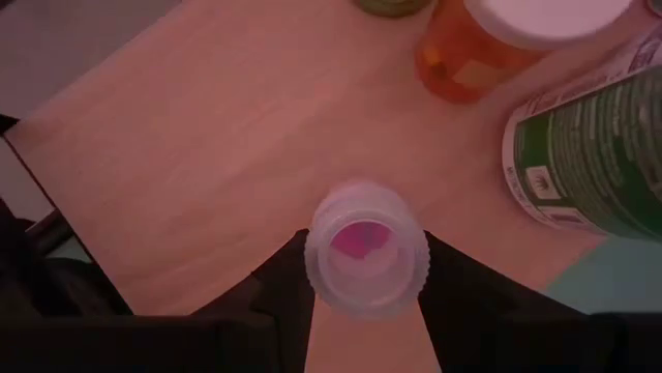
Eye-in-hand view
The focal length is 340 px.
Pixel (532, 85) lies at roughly 14 centimeters from the camera.
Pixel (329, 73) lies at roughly 14 centimeters from the camera.
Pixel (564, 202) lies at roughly 12 centimeters from the camera.
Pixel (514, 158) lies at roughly 13 centimeters from the camera.
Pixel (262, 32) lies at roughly 14 centimeters from the camera.
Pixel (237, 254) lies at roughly 13 centimeters from the camera.
